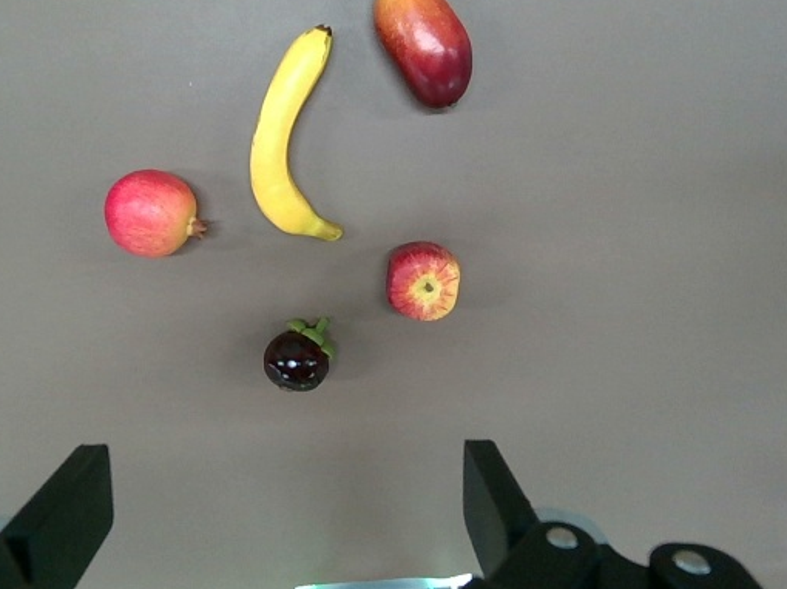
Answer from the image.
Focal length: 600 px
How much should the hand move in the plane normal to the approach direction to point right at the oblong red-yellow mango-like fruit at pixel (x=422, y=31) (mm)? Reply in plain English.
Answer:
Move the gripper 84 mm to the right and 192 mm up.
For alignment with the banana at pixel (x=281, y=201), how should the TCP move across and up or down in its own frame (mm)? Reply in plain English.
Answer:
In the tool frame, pointing the fingers straight at the banana at pixel (x=281, y=201) calls for a shift of 32 mm to the left and 56 mm up.
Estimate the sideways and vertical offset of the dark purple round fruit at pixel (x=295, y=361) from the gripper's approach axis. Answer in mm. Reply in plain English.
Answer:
The sideways and vertical offset from the gripper's axis to the dark purple round fruit at pixel (x=295, y=361) is 21 mm to the left and 90 mm down.
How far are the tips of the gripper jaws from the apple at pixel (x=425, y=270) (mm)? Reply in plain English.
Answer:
Around 359 mm, I'd say.
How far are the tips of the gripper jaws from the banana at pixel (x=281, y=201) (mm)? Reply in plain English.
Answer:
Around 374 mm, I'd say.
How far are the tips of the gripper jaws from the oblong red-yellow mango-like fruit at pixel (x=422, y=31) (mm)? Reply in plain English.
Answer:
Around 390 mm, I'd say.
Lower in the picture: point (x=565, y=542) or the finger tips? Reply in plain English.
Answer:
In the picture, point (x=565, y=542) appears lower than the finger tips.
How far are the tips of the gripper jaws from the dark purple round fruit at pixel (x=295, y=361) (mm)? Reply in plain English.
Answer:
Around 382 mm, I'd say.
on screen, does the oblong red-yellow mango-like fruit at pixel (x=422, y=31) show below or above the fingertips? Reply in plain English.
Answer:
The oblong red-yellow mango-like fruit at pixel (x=422, y=31) appears above the fingertips in the picture.
